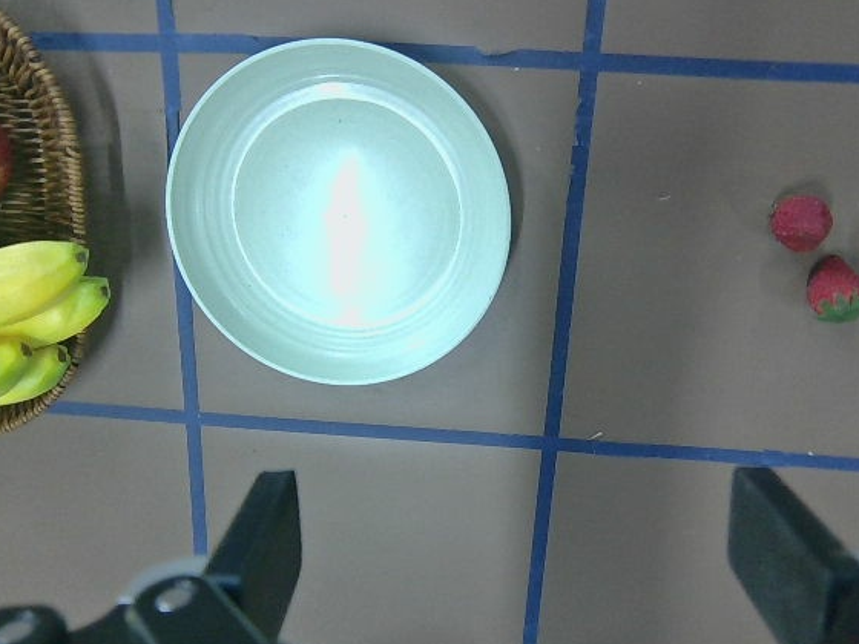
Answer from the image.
The estimated width of the plate is 7.8 inches.
In this image, the depth of the plate is roughly 16.8 inches.
